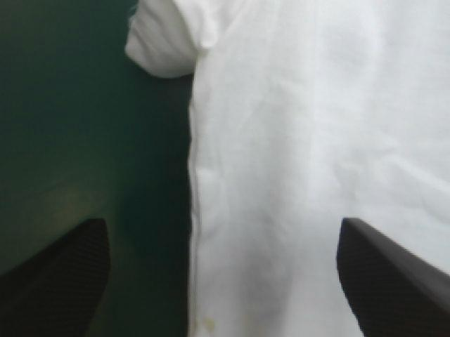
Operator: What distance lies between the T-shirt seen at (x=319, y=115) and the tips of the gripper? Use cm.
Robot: 6.1 cm
